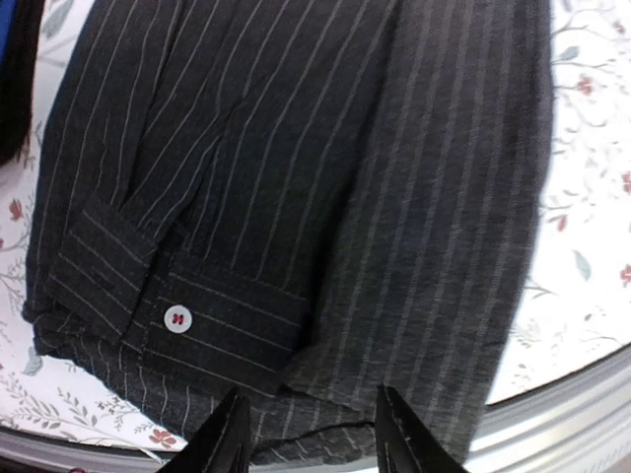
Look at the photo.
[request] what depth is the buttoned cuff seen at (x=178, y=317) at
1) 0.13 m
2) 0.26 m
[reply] 1
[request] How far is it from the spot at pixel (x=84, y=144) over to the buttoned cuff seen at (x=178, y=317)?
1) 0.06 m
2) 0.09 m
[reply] 2
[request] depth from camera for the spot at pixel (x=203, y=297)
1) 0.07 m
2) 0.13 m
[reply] 2
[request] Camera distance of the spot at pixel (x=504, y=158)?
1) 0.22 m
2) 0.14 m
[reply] 2
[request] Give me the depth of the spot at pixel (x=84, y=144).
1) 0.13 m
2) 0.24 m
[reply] 1
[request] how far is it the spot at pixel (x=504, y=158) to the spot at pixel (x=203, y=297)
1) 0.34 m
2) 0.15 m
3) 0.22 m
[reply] 2
